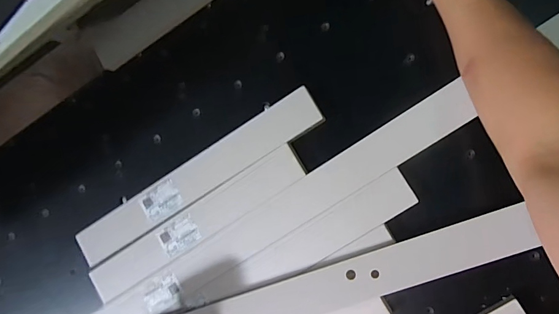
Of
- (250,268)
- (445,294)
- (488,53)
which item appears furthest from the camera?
(250,268)

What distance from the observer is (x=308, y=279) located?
0.48 meters

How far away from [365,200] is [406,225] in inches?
2.37

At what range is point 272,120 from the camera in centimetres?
51.8

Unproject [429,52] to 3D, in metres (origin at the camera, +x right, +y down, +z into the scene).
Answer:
(0.187, -0.130, 0.461)

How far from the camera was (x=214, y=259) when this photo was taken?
0.53 meters

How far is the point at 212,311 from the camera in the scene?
49.1cm

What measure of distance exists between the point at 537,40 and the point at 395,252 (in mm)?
275

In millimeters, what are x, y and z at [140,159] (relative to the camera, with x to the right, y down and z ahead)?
(-193, 5, 589)

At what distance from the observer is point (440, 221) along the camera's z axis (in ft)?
1.47

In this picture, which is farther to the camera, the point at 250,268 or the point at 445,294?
the point at 250,268

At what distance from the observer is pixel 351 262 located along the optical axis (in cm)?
46.2

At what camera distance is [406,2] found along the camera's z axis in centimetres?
47.7

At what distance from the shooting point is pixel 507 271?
416 millimetres

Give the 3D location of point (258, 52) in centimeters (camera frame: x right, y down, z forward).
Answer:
(-2.5, -14.1, 54.1)

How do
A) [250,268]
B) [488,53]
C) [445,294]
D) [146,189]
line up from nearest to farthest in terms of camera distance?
[488,53], [445,294], [250,268], [146,189]

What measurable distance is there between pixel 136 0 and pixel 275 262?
0.40m

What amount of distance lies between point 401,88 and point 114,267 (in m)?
0.47

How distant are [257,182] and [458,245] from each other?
0.27 m

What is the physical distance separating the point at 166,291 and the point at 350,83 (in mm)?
374

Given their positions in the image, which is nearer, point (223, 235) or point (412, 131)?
point (412, 131)

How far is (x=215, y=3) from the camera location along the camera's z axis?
569 mm

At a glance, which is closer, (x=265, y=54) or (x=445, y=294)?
(x=445, y=294)
